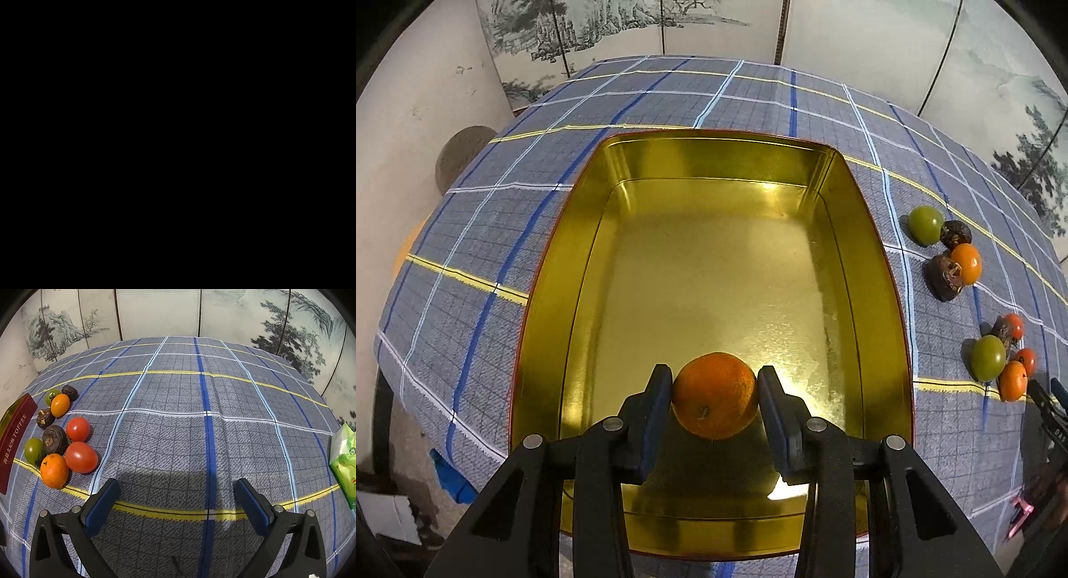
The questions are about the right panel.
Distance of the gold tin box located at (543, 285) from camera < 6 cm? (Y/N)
N

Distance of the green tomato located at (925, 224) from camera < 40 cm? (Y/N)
Y

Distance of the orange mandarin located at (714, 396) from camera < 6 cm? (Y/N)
N

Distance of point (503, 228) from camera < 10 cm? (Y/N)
N

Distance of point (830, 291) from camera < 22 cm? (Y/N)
Y

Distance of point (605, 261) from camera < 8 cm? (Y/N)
N

